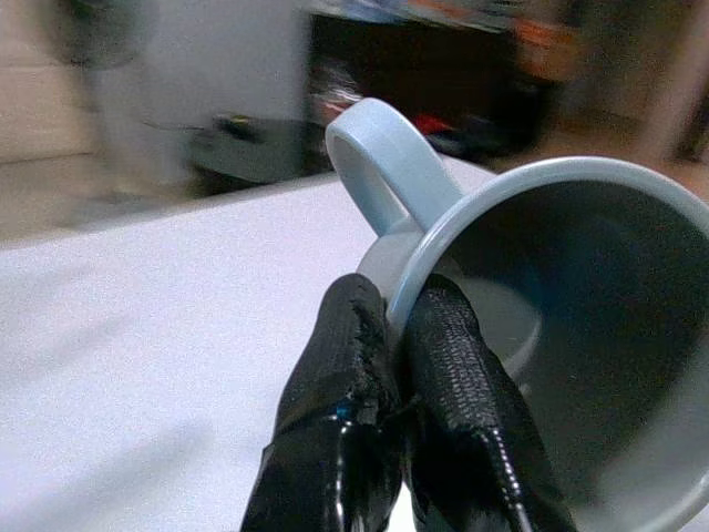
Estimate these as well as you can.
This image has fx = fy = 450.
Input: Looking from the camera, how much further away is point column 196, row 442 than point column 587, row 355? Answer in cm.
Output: 13.1 cm
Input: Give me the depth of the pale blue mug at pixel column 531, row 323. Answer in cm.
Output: 14.6 cm
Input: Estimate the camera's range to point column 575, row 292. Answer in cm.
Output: 13.3 cm
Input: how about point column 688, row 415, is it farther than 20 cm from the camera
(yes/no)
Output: no
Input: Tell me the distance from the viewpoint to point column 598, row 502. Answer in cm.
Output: 10.5 cm
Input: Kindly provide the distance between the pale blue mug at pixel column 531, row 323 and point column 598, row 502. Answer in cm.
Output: 5.5 cm
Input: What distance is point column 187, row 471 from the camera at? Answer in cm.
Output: 24.6 cm
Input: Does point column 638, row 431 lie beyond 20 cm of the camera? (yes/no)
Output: no
